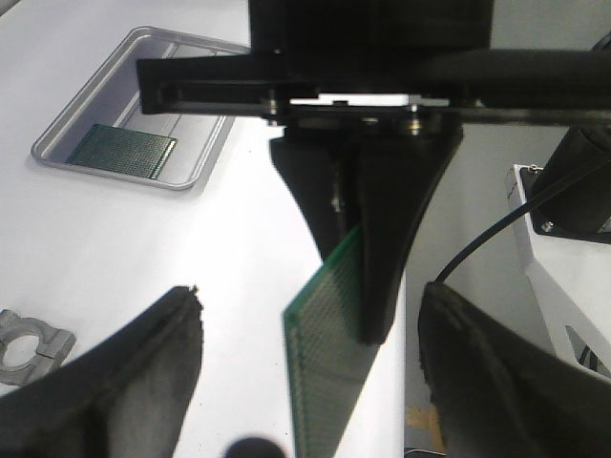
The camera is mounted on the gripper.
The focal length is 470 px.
Input: What is the distance between the camera and the green board at (135, 153)? Use centimetres.
Output: 42.5
Input: Longest side of the green board at (135, 153) — how long? Use centimetres.
Output: 7.9
